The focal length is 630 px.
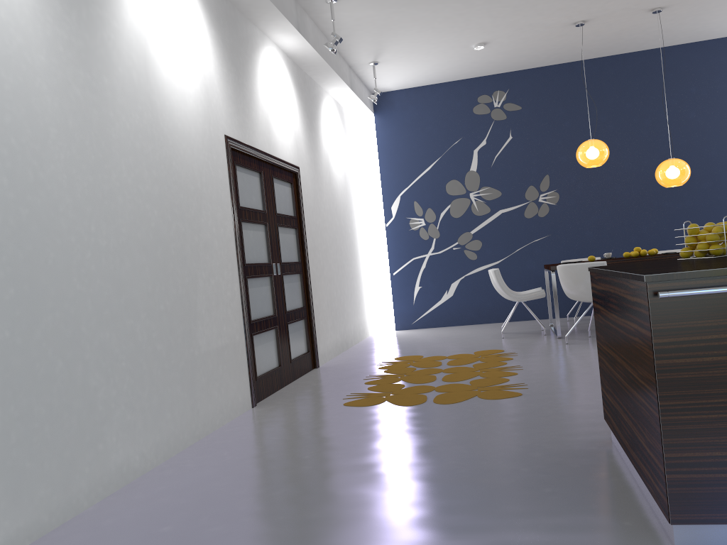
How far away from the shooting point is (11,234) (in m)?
2.57

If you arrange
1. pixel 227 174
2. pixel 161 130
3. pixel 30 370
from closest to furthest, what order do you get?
pixel 30 370, pixel 161 130, pixel 227 174

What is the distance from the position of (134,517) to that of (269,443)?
3.55 feet

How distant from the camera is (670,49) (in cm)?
837

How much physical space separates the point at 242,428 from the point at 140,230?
57.7 inches

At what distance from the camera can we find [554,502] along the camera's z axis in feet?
7.88

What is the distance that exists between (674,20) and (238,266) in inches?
239

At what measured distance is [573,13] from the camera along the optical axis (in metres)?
6.87

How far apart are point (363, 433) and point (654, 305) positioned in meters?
2.16

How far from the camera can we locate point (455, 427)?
3607 mm

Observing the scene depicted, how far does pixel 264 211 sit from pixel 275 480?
2.88 m

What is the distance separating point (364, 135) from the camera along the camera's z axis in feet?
31.5

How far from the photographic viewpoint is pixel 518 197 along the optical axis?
884 cm

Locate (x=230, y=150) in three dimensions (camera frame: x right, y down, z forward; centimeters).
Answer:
(-101, -92, 477)

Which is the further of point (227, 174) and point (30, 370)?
point (227, 174)

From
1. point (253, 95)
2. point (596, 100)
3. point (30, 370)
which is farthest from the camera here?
point (596, 100)

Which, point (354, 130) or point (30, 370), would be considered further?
point (354, 130)

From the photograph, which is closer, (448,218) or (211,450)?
(211,450)

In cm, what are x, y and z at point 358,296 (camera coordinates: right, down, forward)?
(-7, 33, 845)

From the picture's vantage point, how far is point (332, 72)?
710 cm

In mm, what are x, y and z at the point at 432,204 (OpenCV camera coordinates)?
(1001, -980, 9104)

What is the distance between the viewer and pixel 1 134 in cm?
257

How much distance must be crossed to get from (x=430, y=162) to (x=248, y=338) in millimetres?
5154
